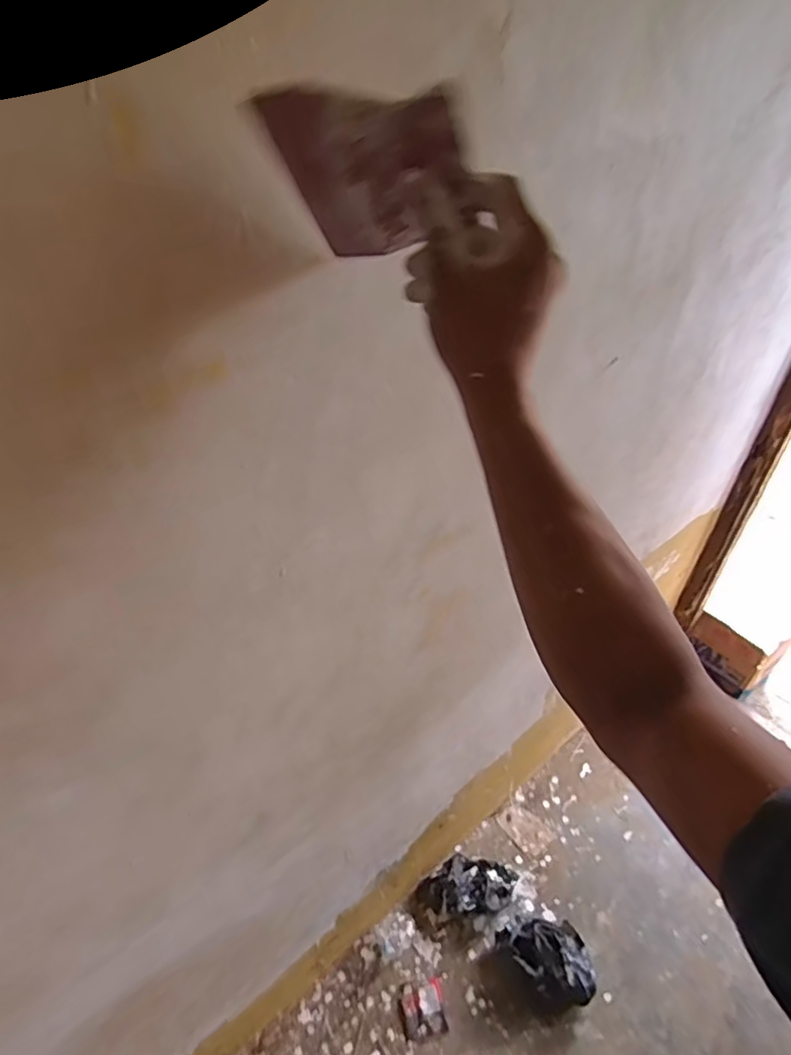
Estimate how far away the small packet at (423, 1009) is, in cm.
116.9
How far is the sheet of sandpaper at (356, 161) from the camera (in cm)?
32.1
